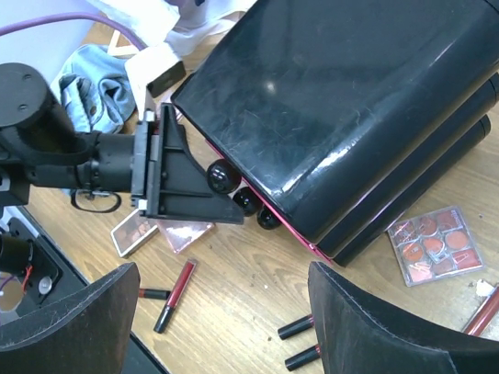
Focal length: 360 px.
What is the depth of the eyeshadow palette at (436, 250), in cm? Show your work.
Physical span ≈ 6.4 cm
Endpoints: (426, 214), (444, 277)
Span in the image = √((444 − 426)² + (277 − 214)²) = 66 px
Distance = focal length × physical span / span in the image = 360 × 6.4 / 66 = 34.9 cm
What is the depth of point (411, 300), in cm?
35.7
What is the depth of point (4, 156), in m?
0.297
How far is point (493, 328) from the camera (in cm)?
32.2
